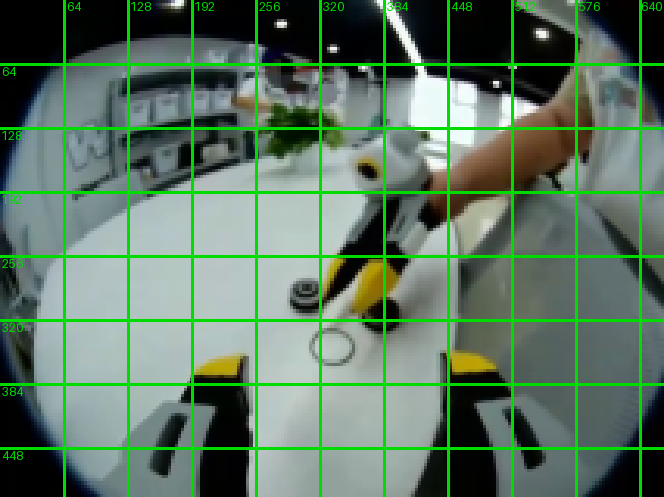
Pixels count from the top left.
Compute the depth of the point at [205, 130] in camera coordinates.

About 2013 mm.

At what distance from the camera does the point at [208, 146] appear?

About 1855 mm.

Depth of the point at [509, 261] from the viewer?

About 245 mm.

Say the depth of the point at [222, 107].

About 1633 mm.

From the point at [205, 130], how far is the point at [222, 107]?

About 597 mm.

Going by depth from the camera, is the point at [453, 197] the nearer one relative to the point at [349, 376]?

No.

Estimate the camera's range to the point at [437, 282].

About 291 mm.

